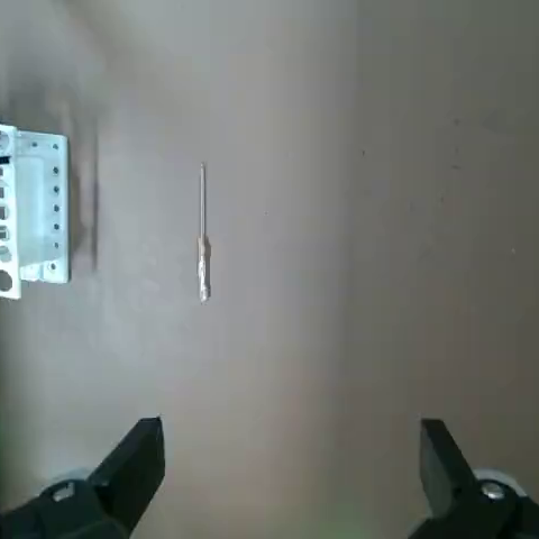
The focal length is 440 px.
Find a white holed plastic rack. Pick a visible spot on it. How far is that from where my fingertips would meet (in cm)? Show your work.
Where the fingertips would meet: pixel (295, 423), depth ≈ 15.6 cm
White holed plastic rack: pixel (15, 229), depth ≈ 55.8 cm
Forward = object depth − fingertip depth = 55.8 − 15.6 = 40.2 cm
Right of the fingertips ≈ -38.5 cm
Down from the fingertips ≈ -10.9 cm
Total distance = √(forward² + right² + down²) = √(40.2² + (-38.5)² + (-10.9)²) = 56.7 cm
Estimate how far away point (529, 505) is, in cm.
10.2
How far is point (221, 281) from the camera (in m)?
0.633
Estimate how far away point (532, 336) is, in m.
0.589
